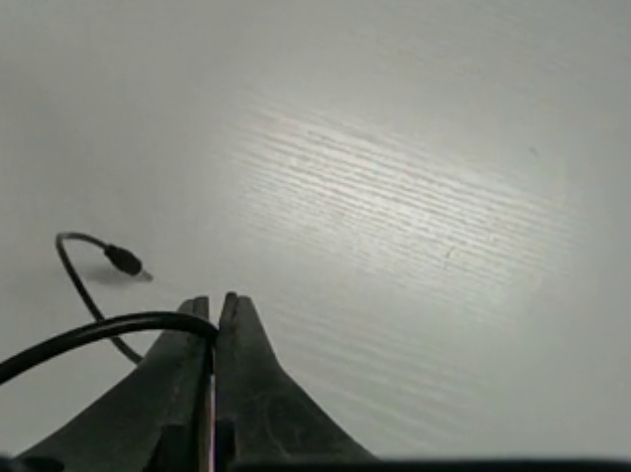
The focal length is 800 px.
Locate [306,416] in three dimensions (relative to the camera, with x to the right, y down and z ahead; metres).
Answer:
(-0.001, 0.020, 0.090)

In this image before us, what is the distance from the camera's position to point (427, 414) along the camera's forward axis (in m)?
0.351

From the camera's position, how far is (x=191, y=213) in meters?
0.346

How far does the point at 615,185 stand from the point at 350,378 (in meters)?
0.157

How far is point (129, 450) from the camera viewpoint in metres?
0.078

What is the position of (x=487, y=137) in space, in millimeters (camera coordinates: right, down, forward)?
(79, -46, 377)

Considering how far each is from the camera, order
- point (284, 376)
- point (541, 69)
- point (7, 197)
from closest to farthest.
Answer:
1. point (284, 376)
2. point (7, 197)
3. point (541, 69)

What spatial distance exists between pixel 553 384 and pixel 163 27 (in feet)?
0.780

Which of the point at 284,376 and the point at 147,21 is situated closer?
the point at 284,376

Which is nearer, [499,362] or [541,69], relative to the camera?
[499,362]

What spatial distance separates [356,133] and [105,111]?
114 millimetres

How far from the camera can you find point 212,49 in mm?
359

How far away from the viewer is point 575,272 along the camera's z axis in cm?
37.4

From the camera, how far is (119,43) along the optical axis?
352mm

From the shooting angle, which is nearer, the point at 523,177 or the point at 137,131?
the point at 137,131

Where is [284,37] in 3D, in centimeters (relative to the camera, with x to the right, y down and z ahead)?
(-1.5, -9.2, 36.7)

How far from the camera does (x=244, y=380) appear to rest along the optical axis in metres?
0.101

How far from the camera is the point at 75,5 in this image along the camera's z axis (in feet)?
1.152

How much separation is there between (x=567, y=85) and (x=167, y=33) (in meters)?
0.192

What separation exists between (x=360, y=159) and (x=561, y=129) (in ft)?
0.325

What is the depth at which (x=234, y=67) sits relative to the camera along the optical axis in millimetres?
360

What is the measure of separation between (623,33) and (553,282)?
13.1 cm

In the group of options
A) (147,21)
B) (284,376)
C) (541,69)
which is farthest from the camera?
(541,69)
